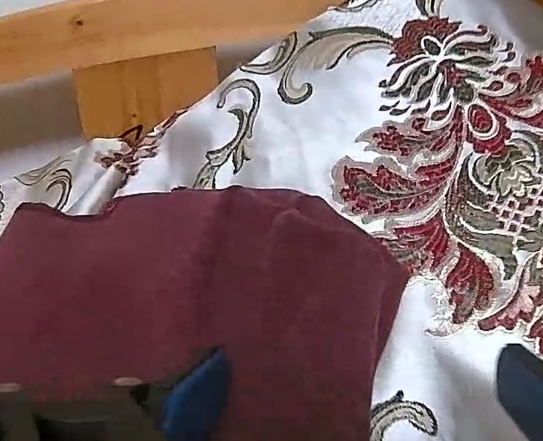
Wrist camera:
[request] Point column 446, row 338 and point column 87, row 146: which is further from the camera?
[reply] Point column 87, row 146
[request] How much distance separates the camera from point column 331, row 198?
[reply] About 24.7 centimetres
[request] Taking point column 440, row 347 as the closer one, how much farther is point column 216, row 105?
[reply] About 14.8 centimetres
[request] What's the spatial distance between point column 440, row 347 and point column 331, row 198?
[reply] About 8.3 centimetres
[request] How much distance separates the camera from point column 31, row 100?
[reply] About 44.3 centimetres
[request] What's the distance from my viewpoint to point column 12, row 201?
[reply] About 39.5 centimetres
